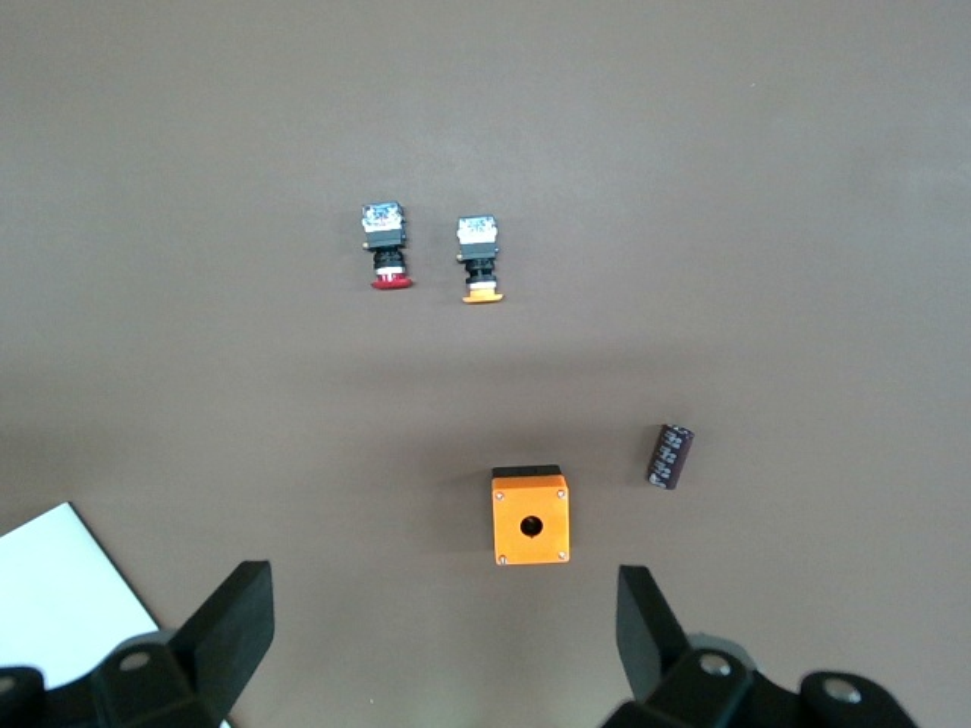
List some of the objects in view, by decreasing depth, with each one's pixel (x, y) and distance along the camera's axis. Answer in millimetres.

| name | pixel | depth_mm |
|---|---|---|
| black cylindrical capacitor | [672, 446] | 598 |
| yellow push button switch | [530, 502] | 562 |
| white flat panel | [64, 607] | 550 |

